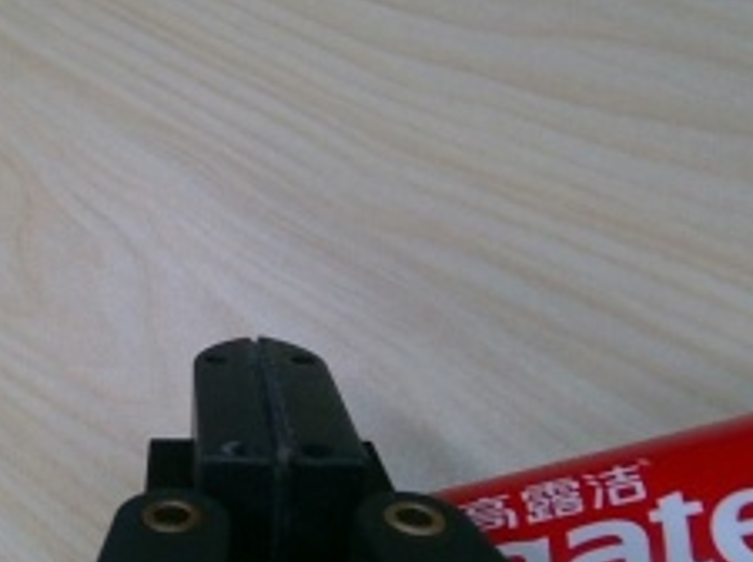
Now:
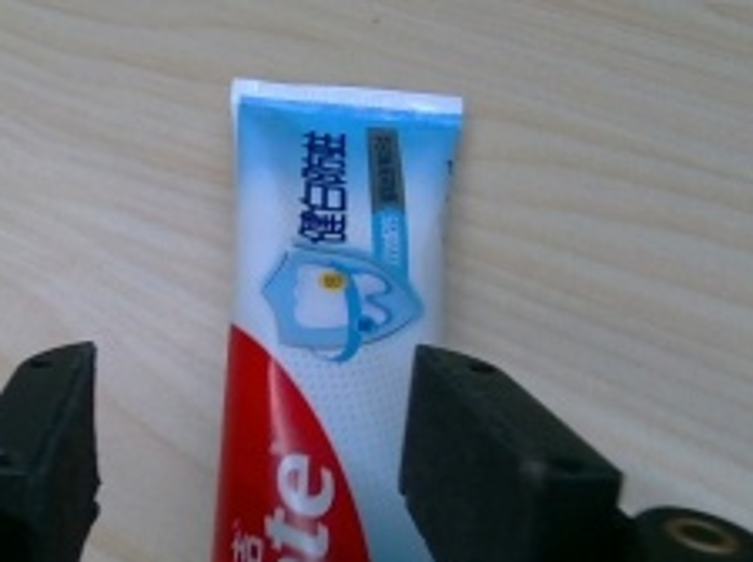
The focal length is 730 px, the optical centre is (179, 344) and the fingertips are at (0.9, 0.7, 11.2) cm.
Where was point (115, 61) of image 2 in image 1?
[464, 71]
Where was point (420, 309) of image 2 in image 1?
out of view
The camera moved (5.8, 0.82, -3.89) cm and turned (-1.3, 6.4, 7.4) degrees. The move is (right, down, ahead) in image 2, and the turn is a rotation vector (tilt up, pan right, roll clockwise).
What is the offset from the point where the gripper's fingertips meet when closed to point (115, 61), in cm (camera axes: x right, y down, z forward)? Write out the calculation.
Same point in image 1: (464, 71)
Lens distortion: small
With the camera's turn undone = (464, 71) rotated by (1.3, -6.4, -7.4) degrees = (339, 33)
Disparity in x = 339 - 115 = 224 px
Pixels from centre = 339 - 179 = 160 px
Depth = (focal length * move right - pixels from centre * move ahead) / disparity = (730 * 5.8 - 160 * (-3.89)) / 224 = (4234 - (-622.4)) / 224 = 4856.4 / 224 = 21.7 cm
Right of the camera = (x - centre x) * depth / focal length = (115 - 179) * 21.7 / 730 = -1.9 cm
Down from the camera = (y - centre y) * depth / focal length = (61 - 344) * 21.7 / 730 = -8.4 cm
Offset = (right, down, depth) - fingertips = (-1.9, -8.4, 21.7) - (0.9, 0.7, 11.2) = (-2.8, -9.1, 10.5) cm
Between the fingers? no
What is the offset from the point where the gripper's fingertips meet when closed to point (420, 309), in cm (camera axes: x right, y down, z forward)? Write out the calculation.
Same point in image 1: out of view, so can't triangulate
Estimated depth ~ 14.4 cm
Right of the camera = (x - centre x) * depth / focal length = (420 - 179) * 14.4 / 730 = 4.8 cm
Down from the camera = (y - centre y) * depth / focal length = (309 - 344) * 14.4 / 730 = -0.7 cm
Offset = (right, down, depth) - fingertips = (4.8, -0.7, 14.4) - (0.9, 0.7, 11.2) = (3.9, -1.4, 3.2) cm
Between the fingers? no
